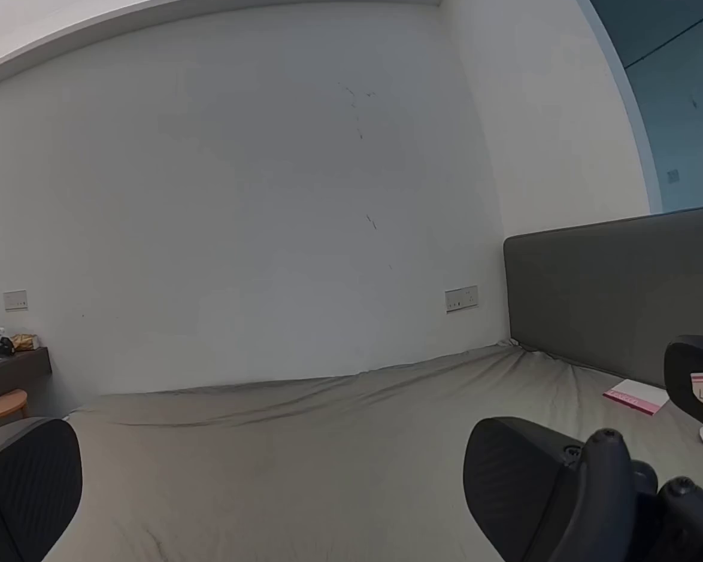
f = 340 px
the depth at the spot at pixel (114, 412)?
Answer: 41.5 in
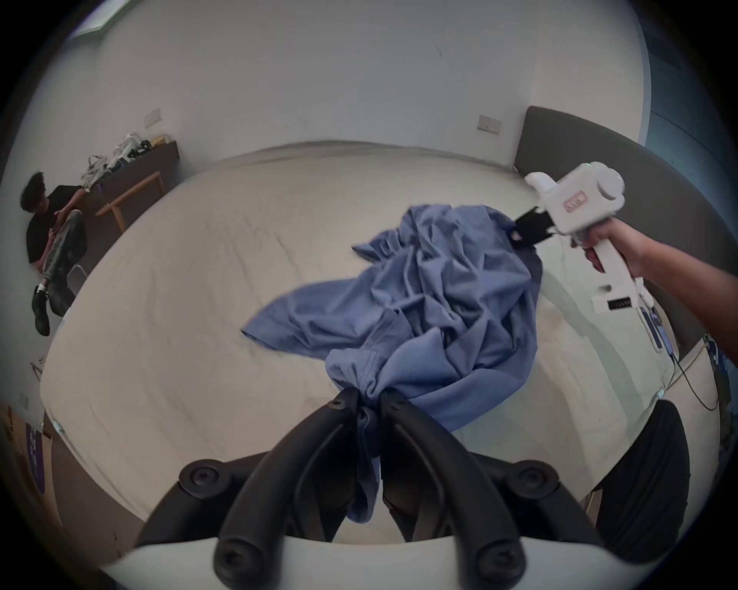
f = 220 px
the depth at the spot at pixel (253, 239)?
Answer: 14.3 in
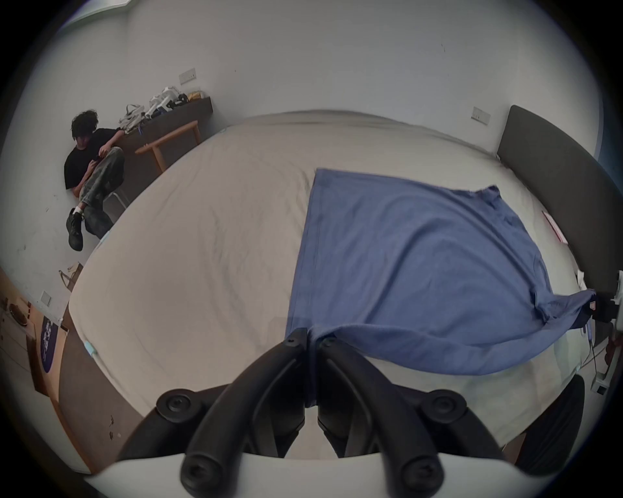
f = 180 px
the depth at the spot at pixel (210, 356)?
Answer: 7.4 in
